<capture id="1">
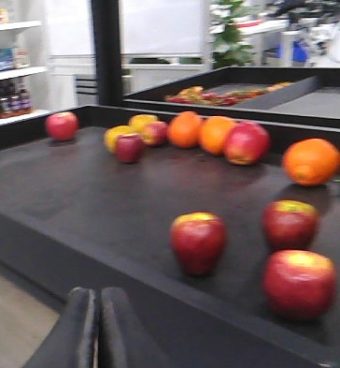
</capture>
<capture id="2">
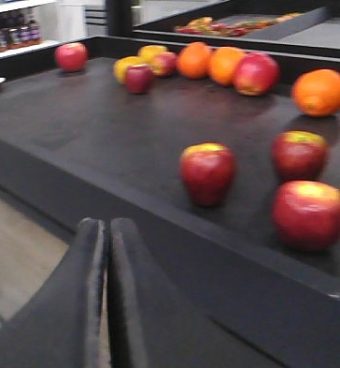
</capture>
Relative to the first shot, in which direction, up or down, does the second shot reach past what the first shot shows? Down
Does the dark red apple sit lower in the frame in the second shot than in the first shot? No
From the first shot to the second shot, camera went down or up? Down
